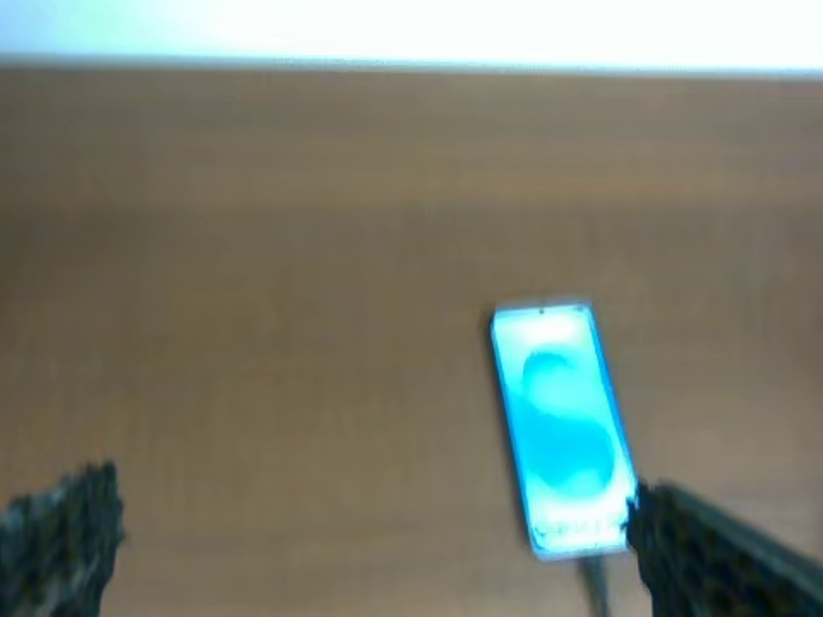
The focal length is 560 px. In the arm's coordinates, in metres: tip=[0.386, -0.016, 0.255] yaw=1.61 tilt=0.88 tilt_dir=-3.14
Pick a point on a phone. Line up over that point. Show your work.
Phone: pixel (575, 468)
Where the gripper would land: (361, 542)
Offset right in the picture ≈ 0.134 m
Offset up in the picture ≈ 0.045 m
Picture right, in the arm's axes = (cos(yaw), sin(yaw)) = (cos(1.61), sin(1.61)) = (-0.039, 0.999)
Picture up, in the arm's axes = (-sin(yaw), cos(yaw)) = (-0.999, -0.039)
Move = offset right × picture right + offset up × picture up = 0.134 × (-0.039, 0.999) + 0.045 × (-0.999, -0.039) = (-0.050, 0.132) m
New position = tip + move = (0.386, -0.016) + (-0.050, 0.132) = (0.336, 0.116) m
Distance to move = √((-0.050)² + 0.132²) = 0.141 m
Lined up before the move (within 0.02 m)? 0.141 ≥ 0.02, so no
